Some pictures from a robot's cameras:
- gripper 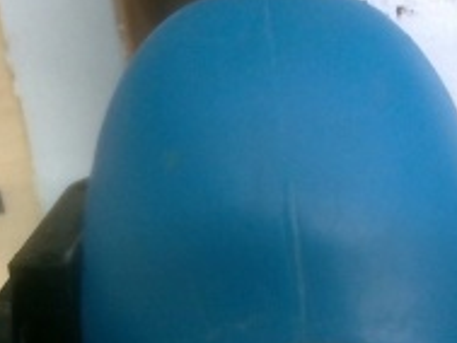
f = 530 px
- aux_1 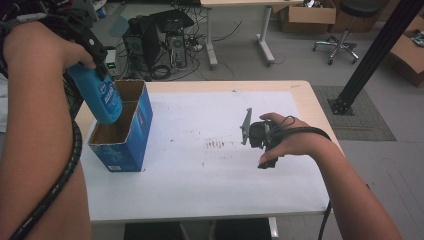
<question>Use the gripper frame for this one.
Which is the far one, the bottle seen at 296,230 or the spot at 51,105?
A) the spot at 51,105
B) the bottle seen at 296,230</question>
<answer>A</answer>
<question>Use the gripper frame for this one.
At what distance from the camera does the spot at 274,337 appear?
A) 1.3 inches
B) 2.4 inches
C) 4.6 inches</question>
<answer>B</answer>
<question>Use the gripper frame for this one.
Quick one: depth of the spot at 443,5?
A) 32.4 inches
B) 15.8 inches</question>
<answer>B</answer>
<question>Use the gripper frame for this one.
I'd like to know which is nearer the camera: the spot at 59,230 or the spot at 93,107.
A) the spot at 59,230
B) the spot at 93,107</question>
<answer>A</answer>
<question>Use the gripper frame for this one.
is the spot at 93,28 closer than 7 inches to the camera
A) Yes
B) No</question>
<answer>B</answer>
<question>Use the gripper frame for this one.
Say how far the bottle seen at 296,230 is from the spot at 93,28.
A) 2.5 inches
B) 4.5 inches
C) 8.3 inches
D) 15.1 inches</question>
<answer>D</answer>
